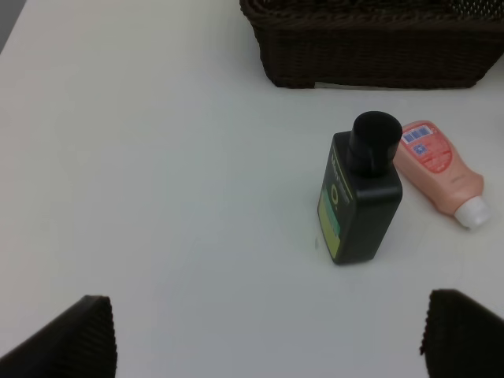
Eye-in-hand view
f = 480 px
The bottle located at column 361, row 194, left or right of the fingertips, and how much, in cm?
7.0 right

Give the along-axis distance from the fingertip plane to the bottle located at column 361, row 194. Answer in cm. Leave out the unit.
19.8

